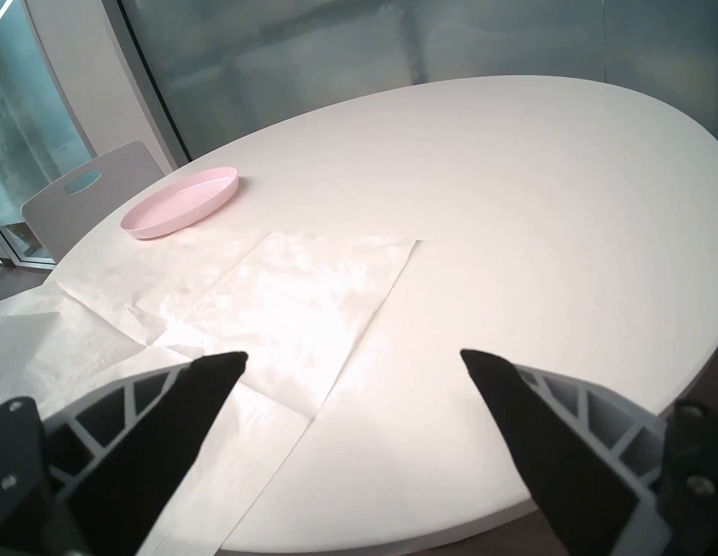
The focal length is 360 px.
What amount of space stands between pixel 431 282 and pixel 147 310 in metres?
0.25

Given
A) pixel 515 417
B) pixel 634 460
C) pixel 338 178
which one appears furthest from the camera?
pixel 338 178

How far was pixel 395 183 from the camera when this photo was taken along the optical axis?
39.0cm

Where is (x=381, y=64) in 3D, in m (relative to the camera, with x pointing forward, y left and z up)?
(0.897, -0.060, 0.567)

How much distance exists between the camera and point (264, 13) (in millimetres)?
897

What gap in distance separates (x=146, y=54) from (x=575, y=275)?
1462 millimetres

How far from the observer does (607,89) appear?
0.48 meters

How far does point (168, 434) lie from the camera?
0.246 feet

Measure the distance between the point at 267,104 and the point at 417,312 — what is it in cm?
108.8

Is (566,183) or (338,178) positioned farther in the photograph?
(338,178)

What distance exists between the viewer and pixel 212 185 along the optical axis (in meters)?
0.55

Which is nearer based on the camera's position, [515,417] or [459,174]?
[515,417]

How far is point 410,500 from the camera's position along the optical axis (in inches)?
5.61

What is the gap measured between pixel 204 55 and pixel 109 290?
101.5 centimetres

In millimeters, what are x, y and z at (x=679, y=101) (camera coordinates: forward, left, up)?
(673, -740, 400)

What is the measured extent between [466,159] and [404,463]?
0.33 metres

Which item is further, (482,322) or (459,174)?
(459,174)

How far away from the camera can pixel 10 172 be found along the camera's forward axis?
2138mm

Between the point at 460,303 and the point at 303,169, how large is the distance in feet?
1.19

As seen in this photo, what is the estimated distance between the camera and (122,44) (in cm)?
102.1

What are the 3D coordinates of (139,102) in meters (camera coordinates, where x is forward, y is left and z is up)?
(1.140, 0.778, 0.620)

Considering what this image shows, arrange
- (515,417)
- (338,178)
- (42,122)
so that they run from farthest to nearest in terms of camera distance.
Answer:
(42,122) → (338,178) → (515,417)

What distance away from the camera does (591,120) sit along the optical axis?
1.306ft
